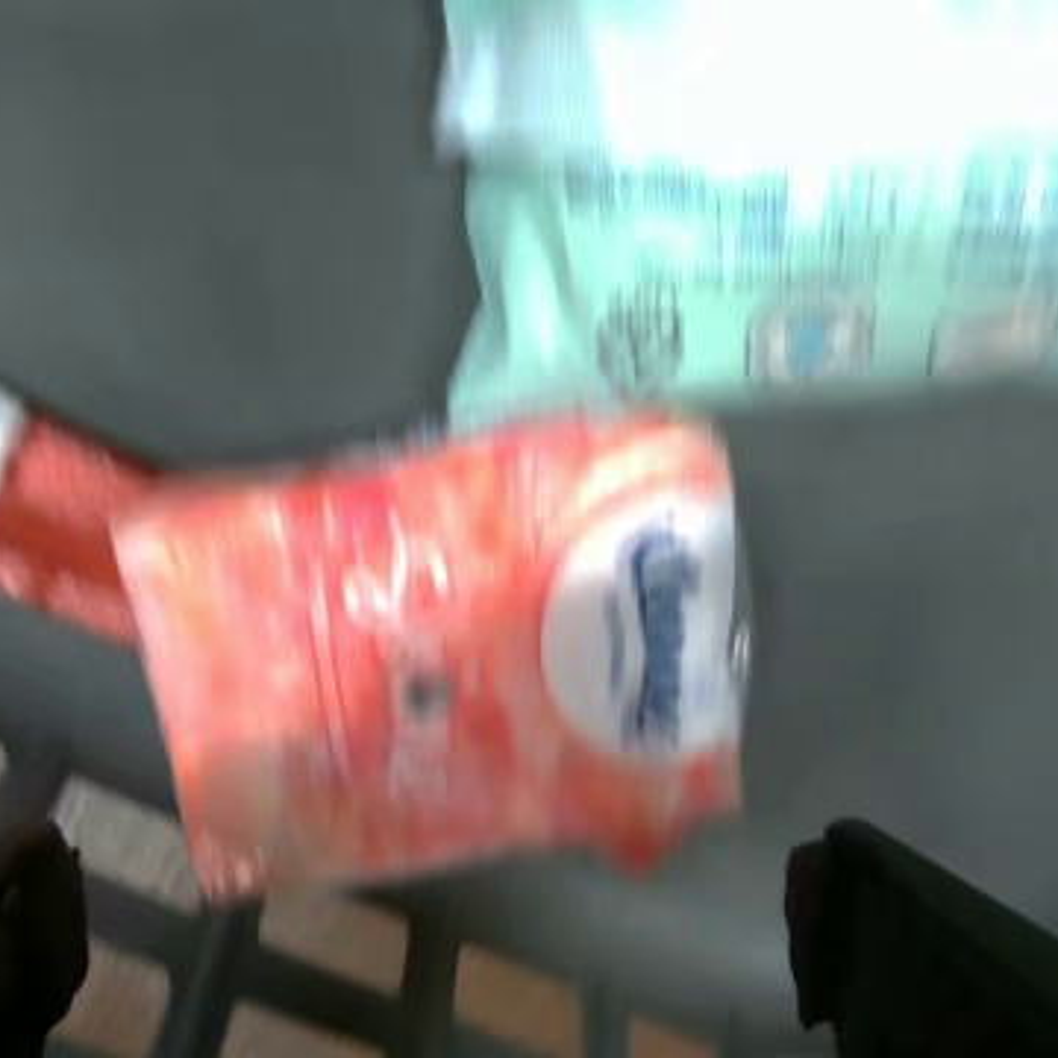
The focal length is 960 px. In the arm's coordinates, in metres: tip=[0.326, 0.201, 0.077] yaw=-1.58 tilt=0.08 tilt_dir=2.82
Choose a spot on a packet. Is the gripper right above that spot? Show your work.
Packet: pixel (442, 621)
Going straight down, the gripper lands at: (447, 705)
Gap right in the picture ≈ -0.001 m
Gap up in the picture ≈ 0.010 m
Picture right, in the arm's axes = (cos(yaw), sin(yaw)) = (cos(-1.58), sin(-1.58)) = (-0.009, -1.000)
Picture up, in the arm's axes = (-sin(yaw), cos(yaw)) = (1.000, -0.009)
Move = gap right × picture right + gap up × picture up = -0.001 × (-0.009, -1.000) + 0.010 × (1.000, -0.009) = (0.010, 0.001) m
Target = tip + move = (0.326, 0.201) + (0.010, 0.001) = (0.336, 0.202) m
Distance to move = √(0.010² + 0.001²) = 0.010 m
Lined up (within 0.02 m)? 0.010 < 0.02, so yes
